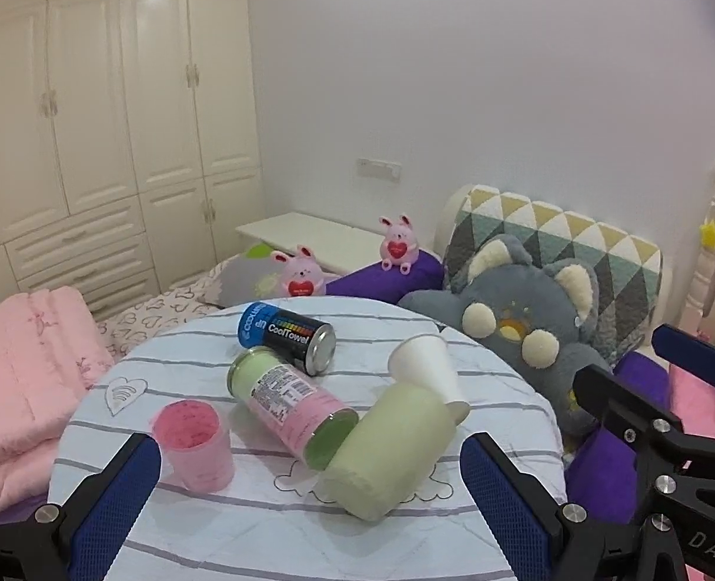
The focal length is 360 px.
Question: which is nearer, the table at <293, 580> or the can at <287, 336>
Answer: the table

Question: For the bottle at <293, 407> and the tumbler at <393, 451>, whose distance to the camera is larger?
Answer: the bottle

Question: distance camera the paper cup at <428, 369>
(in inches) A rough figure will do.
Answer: 14 inches

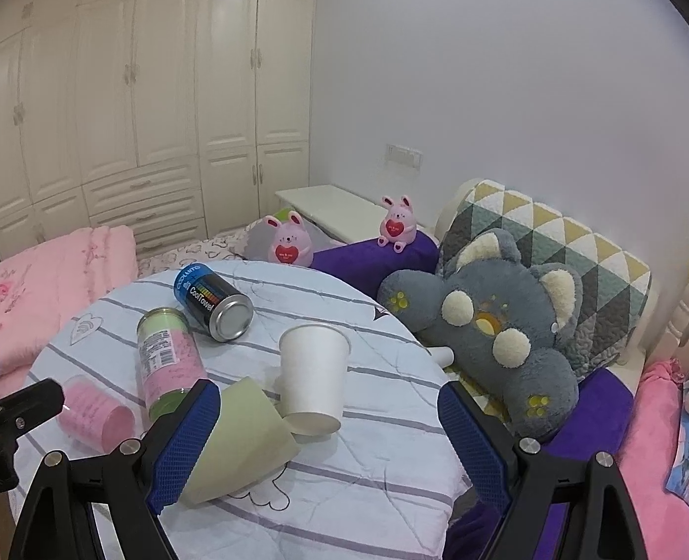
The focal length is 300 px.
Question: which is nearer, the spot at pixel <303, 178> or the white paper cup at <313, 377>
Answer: the white paper cup at <313, 377>

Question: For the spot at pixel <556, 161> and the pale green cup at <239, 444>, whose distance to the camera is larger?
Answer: the spot at pixel <556, 161>

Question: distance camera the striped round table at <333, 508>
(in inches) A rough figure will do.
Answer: 7 inches

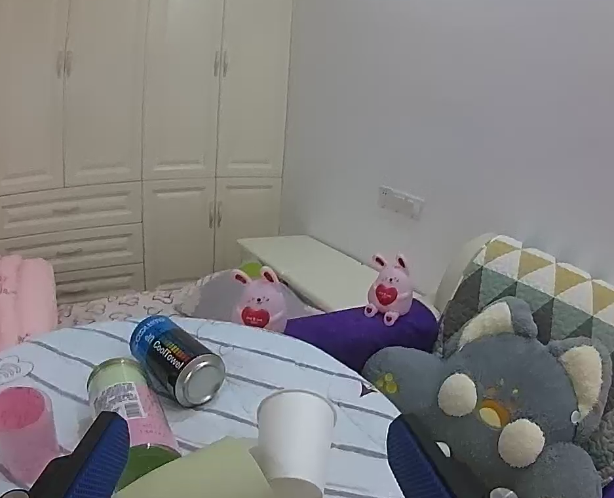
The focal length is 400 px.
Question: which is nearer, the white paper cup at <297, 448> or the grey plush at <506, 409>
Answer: the white paper cup

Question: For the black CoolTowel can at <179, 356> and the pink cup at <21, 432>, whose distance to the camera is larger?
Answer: the black CoolTowel can

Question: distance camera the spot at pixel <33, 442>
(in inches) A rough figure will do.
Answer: 9 inches

